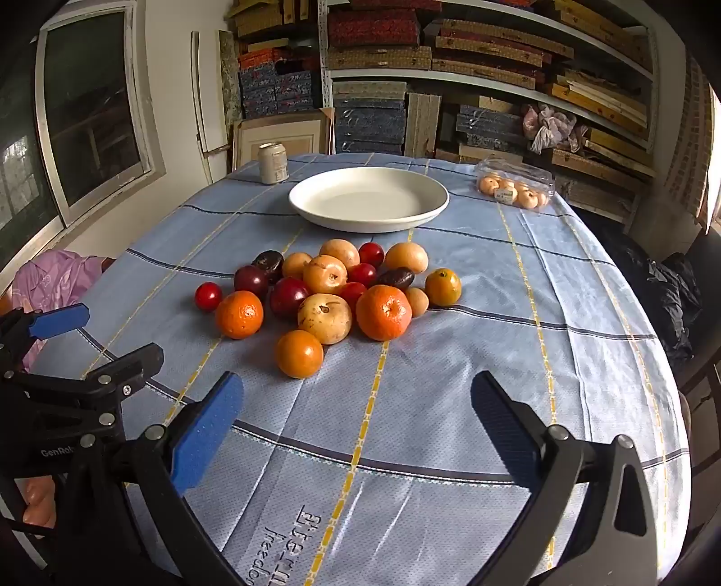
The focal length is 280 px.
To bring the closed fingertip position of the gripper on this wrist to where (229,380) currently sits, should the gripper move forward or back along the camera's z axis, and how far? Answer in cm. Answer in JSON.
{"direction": "back", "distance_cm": 3.5}

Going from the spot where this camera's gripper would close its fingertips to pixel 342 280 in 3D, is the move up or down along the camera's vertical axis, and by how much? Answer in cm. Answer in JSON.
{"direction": "up", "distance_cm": 5.3}

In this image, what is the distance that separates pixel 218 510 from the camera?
13.2 cm

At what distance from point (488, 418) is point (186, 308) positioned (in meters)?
0.319

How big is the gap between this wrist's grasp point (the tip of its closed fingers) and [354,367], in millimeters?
103

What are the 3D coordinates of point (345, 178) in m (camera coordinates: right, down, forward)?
(-0.021, -0.234, 0.514)

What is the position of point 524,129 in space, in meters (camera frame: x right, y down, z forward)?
(0.840, -0.836, 1.002)

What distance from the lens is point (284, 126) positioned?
131.5 cm

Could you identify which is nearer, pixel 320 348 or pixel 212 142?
pixel 320 348

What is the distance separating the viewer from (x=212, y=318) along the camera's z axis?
0.892 ft

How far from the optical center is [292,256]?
0.304 meters

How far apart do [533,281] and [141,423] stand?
0.464 meters

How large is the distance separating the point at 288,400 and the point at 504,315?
0.229 metres

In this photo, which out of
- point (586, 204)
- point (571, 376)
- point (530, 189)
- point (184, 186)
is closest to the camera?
point (571, 376)

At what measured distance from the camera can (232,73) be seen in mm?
1191

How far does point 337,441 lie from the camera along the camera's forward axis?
18.0cm

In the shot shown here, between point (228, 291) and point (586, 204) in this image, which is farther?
point (586, 204)

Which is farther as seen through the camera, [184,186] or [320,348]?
[184,186]

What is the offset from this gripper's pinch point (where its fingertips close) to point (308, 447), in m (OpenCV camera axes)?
(-0.035, 0.072, 0.047)

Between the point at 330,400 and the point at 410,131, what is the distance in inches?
58.42

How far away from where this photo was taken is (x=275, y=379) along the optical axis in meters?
0.219

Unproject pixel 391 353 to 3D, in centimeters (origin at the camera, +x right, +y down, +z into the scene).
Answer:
(3.1, 5.0, 23.8)

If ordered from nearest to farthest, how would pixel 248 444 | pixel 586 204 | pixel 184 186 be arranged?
pixel 248 444
pixel 586 204
pixel 184 186

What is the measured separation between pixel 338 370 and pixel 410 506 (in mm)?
125

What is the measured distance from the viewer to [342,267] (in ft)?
0.915

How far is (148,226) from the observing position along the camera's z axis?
3.590ft

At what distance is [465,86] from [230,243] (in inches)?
57.82
